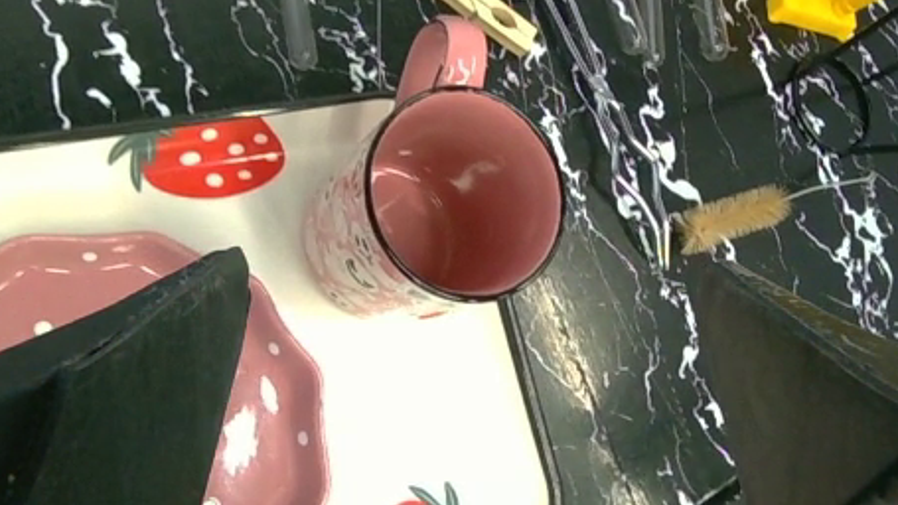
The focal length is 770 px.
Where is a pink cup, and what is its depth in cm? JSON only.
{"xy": [441, 216], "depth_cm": 40.9}
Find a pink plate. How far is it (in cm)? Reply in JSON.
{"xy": [38, 283], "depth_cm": 32.4}
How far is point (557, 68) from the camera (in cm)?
48.3
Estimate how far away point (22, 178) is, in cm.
34.0
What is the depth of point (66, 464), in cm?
8.2
